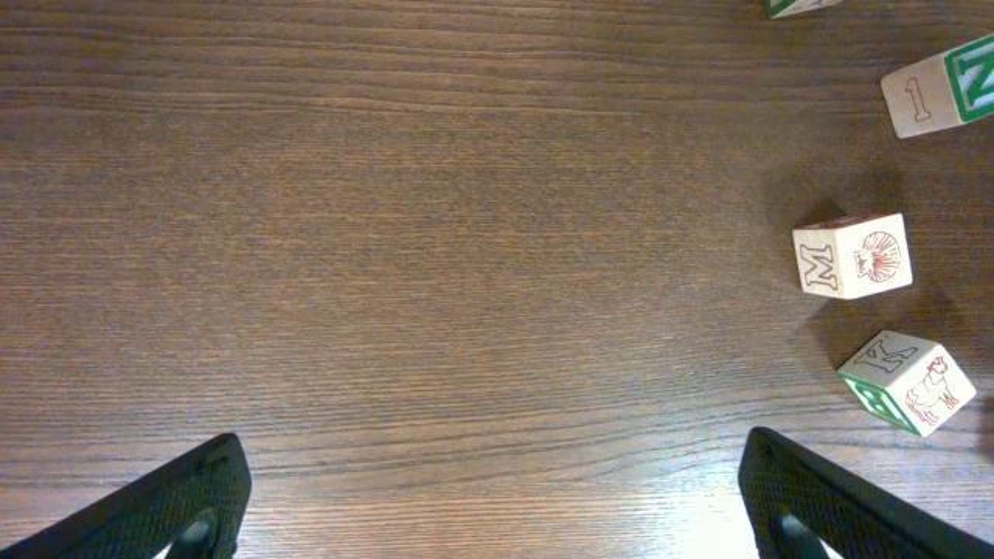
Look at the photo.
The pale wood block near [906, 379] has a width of 0.04 meters.
